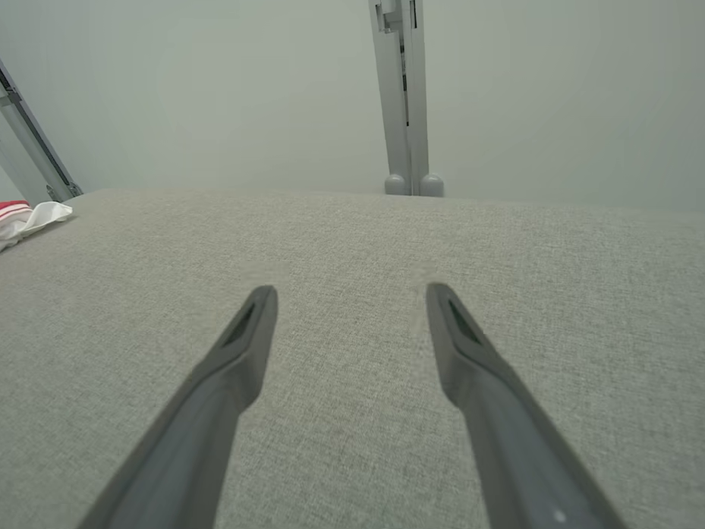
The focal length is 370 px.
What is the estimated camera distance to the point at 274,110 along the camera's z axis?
71.2 centimetres

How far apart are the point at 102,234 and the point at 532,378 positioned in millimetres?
418

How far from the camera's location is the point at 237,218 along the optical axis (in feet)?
1.203

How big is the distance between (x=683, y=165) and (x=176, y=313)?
66.2 centimetres

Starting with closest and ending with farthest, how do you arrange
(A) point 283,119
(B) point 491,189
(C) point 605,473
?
(C) point 605,473
(B) point 491,189
(A) point 283,119

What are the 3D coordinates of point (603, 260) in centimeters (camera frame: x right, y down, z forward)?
(15.8, -0.2, 23.9)

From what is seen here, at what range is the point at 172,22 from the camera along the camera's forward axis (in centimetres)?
67.5

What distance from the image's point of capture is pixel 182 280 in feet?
0.938

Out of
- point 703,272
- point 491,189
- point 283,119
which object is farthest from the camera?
point 283,119

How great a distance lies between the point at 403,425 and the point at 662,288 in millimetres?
168

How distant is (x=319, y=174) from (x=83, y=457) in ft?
2.141

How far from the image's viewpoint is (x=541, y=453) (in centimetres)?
6.5

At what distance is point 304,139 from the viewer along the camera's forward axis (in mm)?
726

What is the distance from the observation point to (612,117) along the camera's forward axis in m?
0.520

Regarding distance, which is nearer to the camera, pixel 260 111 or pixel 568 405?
pixel 568 405

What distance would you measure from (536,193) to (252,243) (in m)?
0.502

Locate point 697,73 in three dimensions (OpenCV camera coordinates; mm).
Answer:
(424, -236, 457)

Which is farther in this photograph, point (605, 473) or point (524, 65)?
point (524, 65)

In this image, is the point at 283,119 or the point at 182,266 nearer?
the point at 182,266

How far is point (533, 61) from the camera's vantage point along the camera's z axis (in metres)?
0.515

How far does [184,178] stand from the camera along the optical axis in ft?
2.998

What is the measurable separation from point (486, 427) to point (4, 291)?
43.4cm

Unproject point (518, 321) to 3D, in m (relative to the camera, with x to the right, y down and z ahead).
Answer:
(0.089, 0.031, 0.204)
